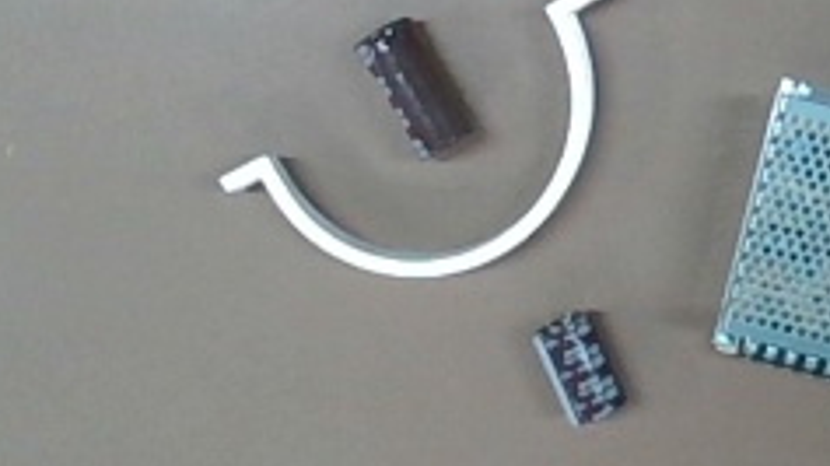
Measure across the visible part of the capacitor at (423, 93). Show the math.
Physical span ≈ 6.8 cm
Edge pixels: (382, 24), (460, 153)
Span in the image = √((460 - 382)² + (153 - 24)²) = 151 px
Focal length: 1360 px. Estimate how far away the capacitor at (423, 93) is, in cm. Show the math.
Depth = focal length × physical span / span in the image = 1360 × 6.8 / 151 = 61.2 cm
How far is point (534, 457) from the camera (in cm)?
65.9
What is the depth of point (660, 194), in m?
0.64
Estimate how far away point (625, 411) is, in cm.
65.3
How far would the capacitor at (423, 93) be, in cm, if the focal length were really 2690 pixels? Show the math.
Depth = focal length × physical span / span in the image = 2690 × 6.8 / 151 = 121.1 cm
